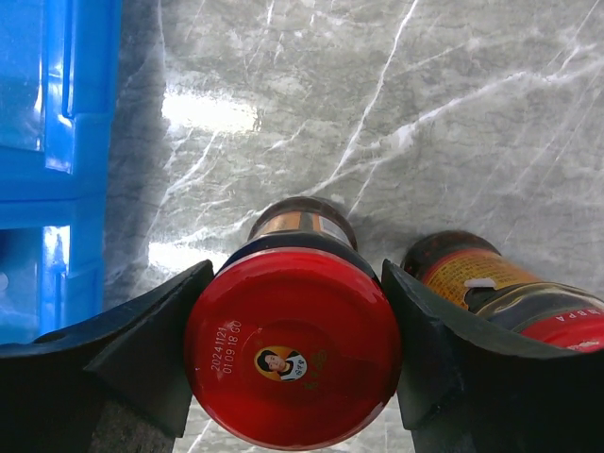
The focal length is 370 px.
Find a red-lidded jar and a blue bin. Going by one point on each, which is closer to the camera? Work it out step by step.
Red-lidded jar: pixel (293, 339), depth ≈ 10.3 cm
Blue bin: pixel (59, 44), depth ≈ 16.6 cm
Compare the depths: 10.3 < 16.6
Closer: red-lidded jar
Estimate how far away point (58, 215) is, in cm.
17.8
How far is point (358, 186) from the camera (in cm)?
23.4
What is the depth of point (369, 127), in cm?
22.6
